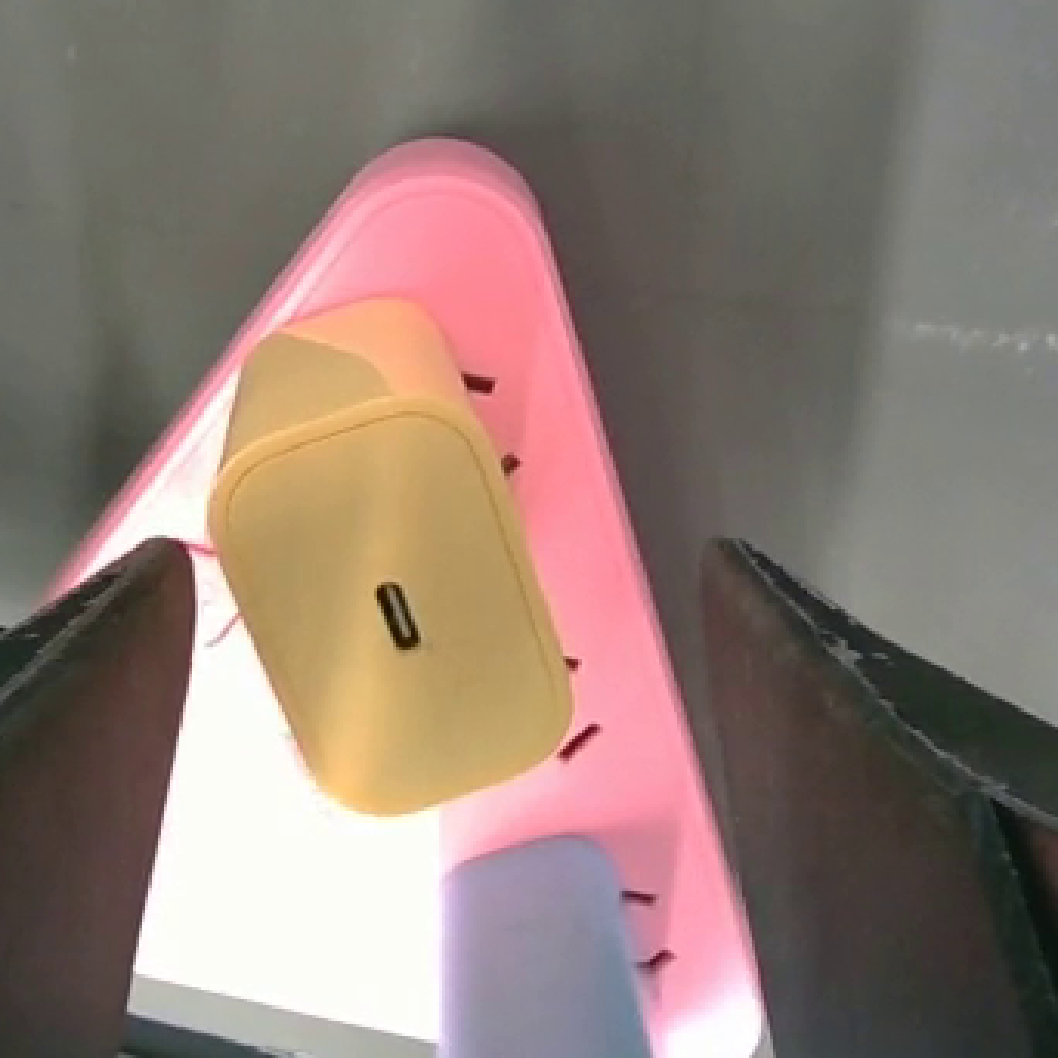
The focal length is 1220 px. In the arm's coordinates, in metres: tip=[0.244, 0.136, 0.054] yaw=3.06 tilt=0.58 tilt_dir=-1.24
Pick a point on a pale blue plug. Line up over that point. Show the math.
Pale blue plug: at (555, 994)
Going straight down, the gripper lands at: (445, 564)
Offset right in the picture ≈ 0.018 m
Offset up in the picture ≈ -0.053 m
Picture right, in the arm's axes = (cos(yaw), sin(yaw)) = (cos(3.06), sin(3.06)) = (-0.997, 0.082)
Picture up, in the arm's axes = (-sin(yaw), cos(yaw)) = (-0.082, -0.997)
Move = offset right * picture right + offset up * picture up = 0.018 * (-0.997, 0.082) + (-0.053) * (-0.082, -0.997) = (-0.014, 0.054) m
Goal = tip + move = (0.244, 0.136) + (-0.014, 0.054) = (0.230, 0.190) m
Length of the move = sqrt((-0.014)^2 + 0.054^2) = 0.056 m
Lined up already (within 0.02 m)? 0.056 >= 0.02, so no
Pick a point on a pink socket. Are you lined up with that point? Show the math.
Pink socket: at (450, 221)
Going straight down, the gripper lands at: (445, 564)
Offset right in the picture ≈ -0.002 m
Offset up in the picture ≈ 0.040 m
Picture right, in the arm's axes = (cos(yaw), sin(yaw)) = (cos(3.06), sin(3.06)) = (-0.997, 0.082)
Picture up, in the arm's axes = (-sin(yaw), cos(yaw)) = (-0.082, -0.997)
Move = offset right * picture right + offset up * picture up = -0.002 * (-0.997, 0.082) + 0.040 * (-0.082, -0.997) = (-0.001, -0.040) m
Goal = tip + move = (0.244, 0.136) + (-0.001, -0.040) = (0.243, 0.096) m
Length of the move = sqrt((-0.001)^2 + (-0.040)^2) = 0.040 m
Lined up (within 0.02 m)? 0.040 >= 0.02, so no
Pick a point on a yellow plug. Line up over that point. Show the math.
Yellow plug: at (391, 589)
Going straight down, the gripper lands at: (445, 564)
Offset right in the picture ≈ 0.001 m
Offset up in the picture ≈ 0.009 m (as if seen from straight overhead; perspective puts the point's pixel below the landing spot)
Picture right, in the arm's axes = (cos(yaw), sin(yaw)) = (cos(3.06), sin(3.06)) = (-0.997, 0.082)
Picture up, in the arm's axes = (-sin(yaw), cos(yaw)) = (-0.082, -0.997)
Move = offset right * picture right + offset up * picture up = 0.001 * (-0.997, 0.082) + 0.009 * (-0.082, -0.997) = (-0.002, -0.009) m
Goal = tip + move = (0.244, 0.136) + (-0.002, -0.009) = (0.242, 0.127) m
Length of the move = sqrt((-0.002)^2 + (-0.009)^2) = 0.009 m
Lined up already (within 0.02 m)? 0.009 < 0.02, so yes
